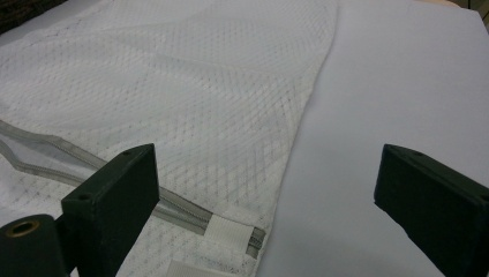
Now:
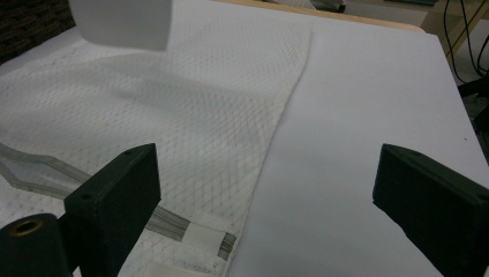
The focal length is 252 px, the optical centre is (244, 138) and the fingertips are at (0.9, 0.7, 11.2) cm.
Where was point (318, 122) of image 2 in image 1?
[350, 105]
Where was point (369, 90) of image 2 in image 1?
[402, 71]
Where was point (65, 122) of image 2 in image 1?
[71, 99]
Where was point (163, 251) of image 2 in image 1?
[184, 245]
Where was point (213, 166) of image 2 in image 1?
[237, 152]
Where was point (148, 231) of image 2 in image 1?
[166, 223]
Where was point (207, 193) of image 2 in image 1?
[231, 182]
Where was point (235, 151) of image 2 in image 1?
[260, 135]
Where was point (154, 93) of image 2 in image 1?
[167, 69]
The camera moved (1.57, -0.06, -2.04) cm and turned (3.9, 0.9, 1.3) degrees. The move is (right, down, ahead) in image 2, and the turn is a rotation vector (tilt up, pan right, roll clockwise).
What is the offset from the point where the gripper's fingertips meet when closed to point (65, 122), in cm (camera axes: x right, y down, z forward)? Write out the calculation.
Match in image 1: (71, 99)
Lens distortion: small
Corrected for the turn = (71, 99) rotated by (-3.9, -0.9, -1.3) degrees = (66, 120)
Shift in y = 120 - 122 = -2 px, too small to triangulate
Estimated depth: about 21.7 cm
Right of the camera: about -15.6 cm
Down from the camera: about -1.3 cm
From the fingertips = (right, down, depth) - fingertips = (-15.6, -1.3, 21.7) - (0.9, 0.7, 11.2) = (-16.5, -2.0, 10.5) cm
Between the fingers? no
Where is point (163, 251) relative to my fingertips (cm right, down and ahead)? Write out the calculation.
Match in image 1: (184, 245)
Lens distortion: small
Corrected for the turn = (184, 245) rotated by (-3.9, -0.9, -1.3) degrees = (181, 268)
Shift in x = 181 - 163 = 18 px
Pixels from centre = 181 - 244 = -63 px
Depth = (focal length * move right - pixels from centre * move ahead) / shift = (252 * 1.57 - (-63) * (-2.04)) / 18 = (395.64 - 128.52) / 18 = 267.12 / 18 = 14.8 cm
Right of the camera = (x - centre x) * depth / focal length = (163 - 244) * 14.8 / 252 = -4.8 cm
Down from the camera = (y - centre y) * depth / focal length = (251 - 138) * 14.8 / 252 = 6.6 cm
From the fingertips = (right, down, depth) - fingertips = (-4.8, 6.6, 14.8) - (0.9, 0.7, 11.2) = (-5.7, 5.9, 3.6) cm
Between the fingers? no
